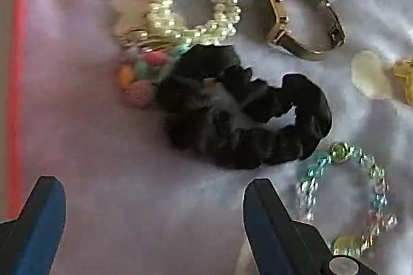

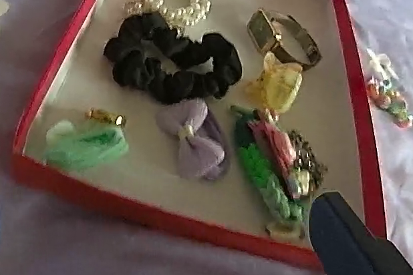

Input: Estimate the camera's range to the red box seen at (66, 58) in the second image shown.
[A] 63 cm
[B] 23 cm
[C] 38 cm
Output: B
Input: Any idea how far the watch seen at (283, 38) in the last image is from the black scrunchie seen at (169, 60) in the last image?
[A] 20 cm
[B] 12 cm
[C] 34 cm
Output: B
